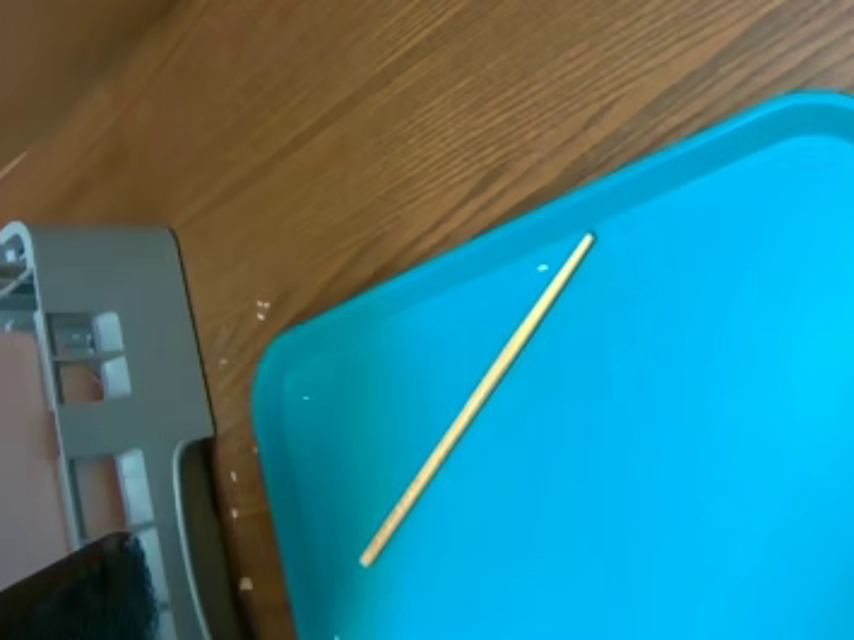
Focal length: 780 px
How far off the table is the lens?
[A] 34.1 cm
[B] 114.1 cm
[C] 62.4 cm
A
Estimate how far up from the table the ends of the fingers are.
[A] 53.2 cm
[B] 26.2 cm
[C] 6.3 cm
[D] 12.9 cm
B
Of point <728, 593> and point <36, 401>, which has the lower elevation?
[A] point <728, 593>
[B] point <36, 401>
A
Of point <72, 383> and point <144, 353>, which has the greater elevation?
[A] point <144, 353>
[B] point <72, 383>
B
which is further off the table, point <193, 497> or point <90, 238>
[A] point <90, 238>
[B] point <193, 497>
A
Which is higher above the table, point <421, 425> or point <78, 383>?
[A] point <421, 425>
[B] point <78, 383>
B
